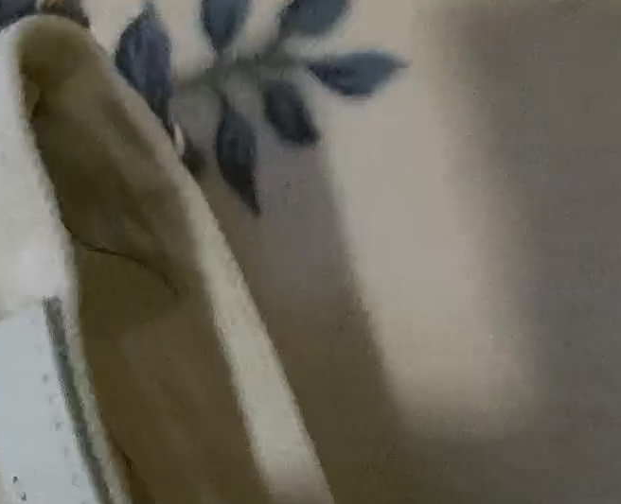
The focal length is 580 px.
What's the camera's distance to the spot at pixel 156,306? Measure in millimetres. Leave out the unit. 109
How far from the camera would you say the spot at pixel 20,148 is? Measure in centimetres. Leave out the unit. 9
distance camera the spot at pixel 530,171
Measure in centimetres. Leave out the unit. 10
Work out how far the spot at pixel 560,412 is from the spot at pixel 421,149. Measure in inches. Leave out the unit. 2
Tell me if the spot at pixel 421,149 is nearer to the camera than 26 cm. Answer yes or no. yes
